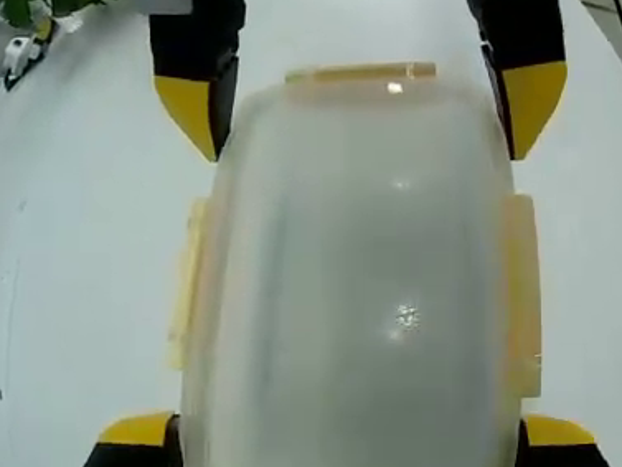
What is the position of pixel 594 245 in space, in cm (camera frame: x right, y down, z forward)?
(15.2, 0.4, 14.4)

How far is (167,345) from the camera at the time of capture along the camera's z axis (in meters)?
0.193

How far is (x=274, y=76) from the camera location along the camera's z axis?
0.817ft

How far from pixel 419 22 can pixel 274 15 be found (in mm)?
136

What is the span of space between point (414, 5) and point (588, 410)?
31.8cm

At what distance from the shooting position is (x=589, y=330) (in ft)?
0.427

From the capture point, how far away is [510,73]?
0.257ft

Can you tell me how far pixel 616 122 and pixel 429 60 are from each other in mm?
142

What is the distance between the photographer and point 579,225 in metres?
0.150

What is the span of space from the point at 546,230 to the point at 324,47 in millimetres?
208

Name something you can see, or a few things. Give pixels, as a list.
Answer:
- clear plastic food container (357,319)

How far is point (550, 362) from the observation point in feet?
0.434

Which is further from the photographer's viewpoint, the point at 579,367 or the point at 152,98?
the point at 152,98

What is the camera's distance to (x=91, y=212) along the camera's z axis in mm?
260

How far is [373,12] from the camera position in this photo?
25.2 cm

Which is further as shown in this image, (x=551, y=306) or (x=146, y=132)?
(x=146, y=132)

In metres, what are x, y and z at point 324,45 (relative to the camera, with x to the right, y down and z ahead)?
(0.006, -0.149, 0.249)

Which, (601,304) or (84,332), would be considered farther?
(84,332)
